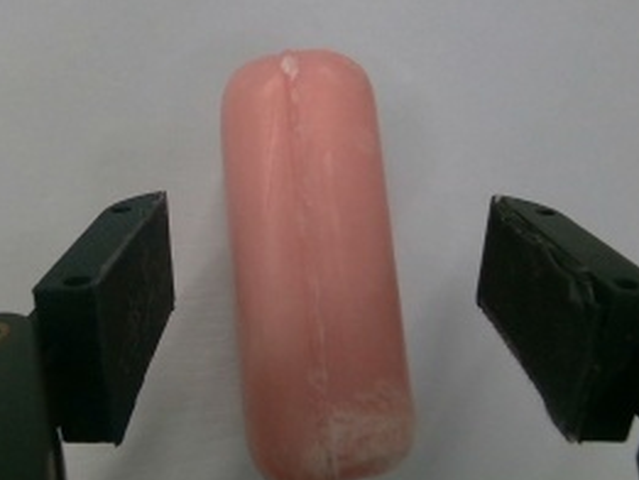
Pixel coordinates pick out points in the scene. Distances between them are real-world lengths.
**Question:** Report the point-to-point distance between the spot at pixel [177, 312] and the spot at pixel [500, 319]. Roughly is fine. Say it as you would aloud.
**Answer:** Eight centimetres

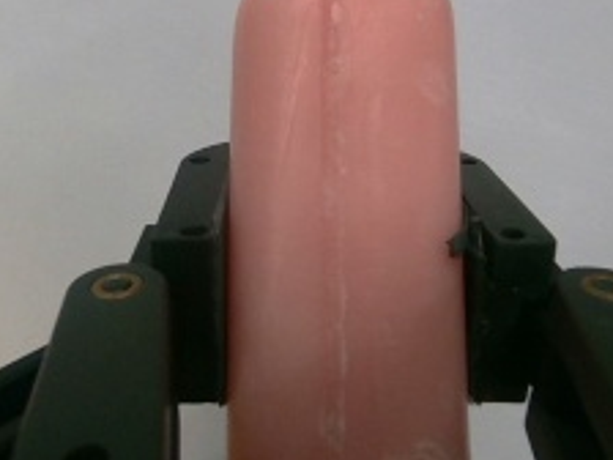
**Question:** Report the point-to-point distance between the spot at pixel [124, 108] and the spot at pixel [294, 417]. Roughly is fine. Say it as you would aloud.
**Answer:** Fourteen centimetres

